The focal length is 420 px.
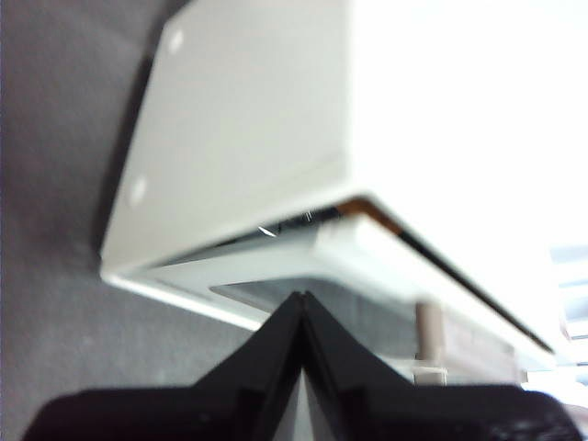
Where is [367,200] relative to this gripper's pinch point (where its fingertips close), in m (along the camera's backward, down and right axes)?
(-0.029, -0.037, 0.023)

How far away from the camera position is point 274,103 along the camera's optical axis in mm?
181

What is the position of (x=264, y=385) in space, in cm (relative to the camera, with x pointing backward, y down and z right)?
(-7.7, 3.0, -0.7)

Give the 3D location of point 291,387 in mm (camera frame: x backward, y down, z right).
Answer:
(-102, 41, -2)

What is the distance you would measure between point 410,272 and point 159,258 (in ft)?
0.386

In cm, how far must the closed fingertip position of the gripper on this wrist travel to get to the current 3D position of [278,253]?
5.2

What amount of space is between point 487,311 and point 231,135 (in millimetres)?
164

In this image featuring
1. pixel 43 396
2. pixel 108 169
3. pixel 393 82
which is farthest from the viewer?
pixel 108 169

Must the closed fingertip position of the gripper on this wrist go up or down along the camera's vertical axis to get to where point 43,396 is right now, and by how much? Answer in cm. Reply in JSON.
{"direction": "down", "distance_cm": 6.5}

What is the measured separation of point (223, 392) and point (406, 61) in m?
0.180

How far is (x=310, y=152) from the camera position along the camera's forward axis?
0.152 meters

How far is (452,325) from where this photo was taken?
0.701ft

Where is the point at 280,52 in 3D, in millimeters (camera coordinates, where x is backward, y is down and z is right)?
(-194, -78, -9)

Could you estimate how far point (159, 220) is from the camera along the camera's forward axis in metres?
0.208

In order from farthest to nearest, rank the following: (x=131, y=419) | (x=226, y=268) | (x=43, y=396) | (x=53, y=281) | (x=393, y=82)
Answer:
(x=53, y=281) > (x=43, y=396) > (x=226, y=268) > (x=393, y=82) > (x=131, y=419)

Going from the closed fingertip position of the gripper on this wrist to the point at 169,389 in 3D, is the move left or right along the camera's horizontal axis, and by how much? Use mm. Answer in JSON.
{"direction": "left", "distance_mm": 19}

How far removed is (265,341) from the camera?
9.6 cm

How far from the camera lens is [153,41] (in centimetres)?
36.7

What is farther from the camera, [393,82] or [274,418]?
[393,82]

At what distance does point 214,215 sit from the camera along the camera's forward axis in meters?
0.177

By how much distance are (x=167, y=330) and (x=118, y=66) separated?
8.16 inches

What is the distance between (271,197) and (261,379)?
88 mm

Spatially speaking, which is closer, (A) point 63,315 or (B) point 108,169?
(A) point 63,315

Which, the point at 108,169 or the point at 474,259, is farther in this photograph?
the point at 108,169

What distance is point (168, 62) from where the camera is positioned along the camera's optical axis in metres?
0.292

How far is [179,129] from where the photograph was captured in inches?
9.24

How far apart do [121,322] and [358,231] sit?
0.640 feet
